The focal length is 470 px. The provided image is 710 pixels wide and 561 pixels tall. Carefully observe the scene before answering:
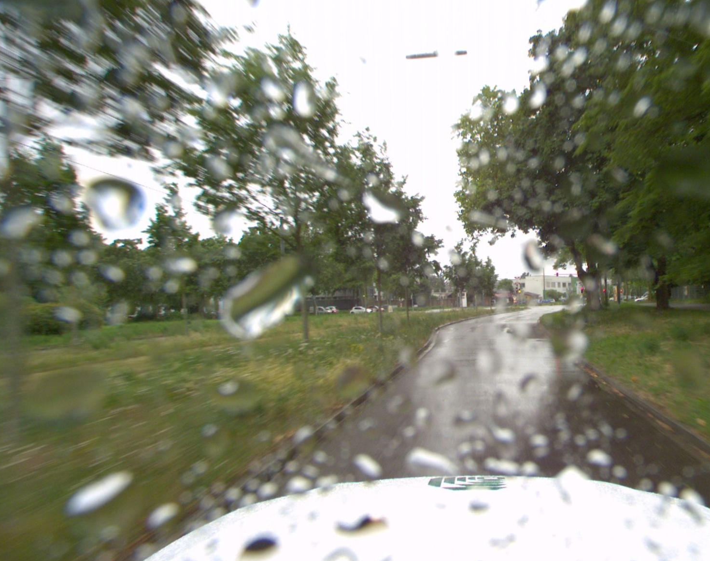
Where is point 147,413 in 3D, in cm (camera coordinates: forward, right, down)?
(566, -215, 144)

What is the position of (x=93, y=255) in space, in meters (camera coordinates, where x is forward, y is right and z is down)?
(18.84, -8.71, -0.82)

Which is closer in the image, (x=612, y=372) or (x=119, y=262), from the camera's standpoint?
(x=612, y=372)

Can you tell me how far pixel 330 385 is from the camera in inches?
254

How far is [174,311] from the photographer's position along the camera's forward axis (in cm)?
7846

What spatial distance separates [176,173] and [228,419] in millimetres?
2333

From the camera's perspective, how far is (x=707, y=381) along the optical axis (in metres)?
6.06

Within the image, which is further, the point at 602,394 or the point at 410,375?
the point at 410,375

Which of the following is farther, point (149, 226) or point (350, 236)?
point (149, 226)

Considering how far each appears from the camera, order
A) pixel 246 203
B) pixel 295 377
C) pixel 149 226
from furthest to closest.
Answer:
1. pixel 149 226
2. pixel 246 203
3. pixel 295 377

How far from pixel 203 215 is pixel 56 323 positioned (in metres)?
25.0

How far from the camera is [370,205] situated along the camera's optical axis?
1648 centimetres

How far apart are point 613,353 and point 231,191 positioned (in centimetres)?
914

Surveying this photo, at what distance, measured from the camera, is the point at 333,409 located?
6.35 metres

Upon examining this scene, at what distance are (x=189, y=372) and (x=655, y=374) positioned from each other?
766 centimetres

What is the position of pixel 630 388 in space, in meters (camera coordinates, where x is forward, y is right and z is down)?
(6.63, 4.37, 1.70)

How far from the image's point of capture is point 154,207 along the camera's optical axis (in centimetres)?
2379

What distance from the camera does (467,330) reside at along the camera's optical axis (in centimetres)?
2384

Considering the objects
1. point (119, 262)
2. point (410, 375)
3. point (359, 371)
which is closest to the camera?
point (359, 371)

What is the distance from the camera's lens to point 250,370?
746cm

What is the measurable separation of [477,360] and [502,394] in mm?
4871

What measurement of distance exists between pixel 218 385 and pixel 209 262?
55763 mm

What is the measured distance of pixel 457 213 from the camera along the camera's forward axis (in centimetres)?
2936
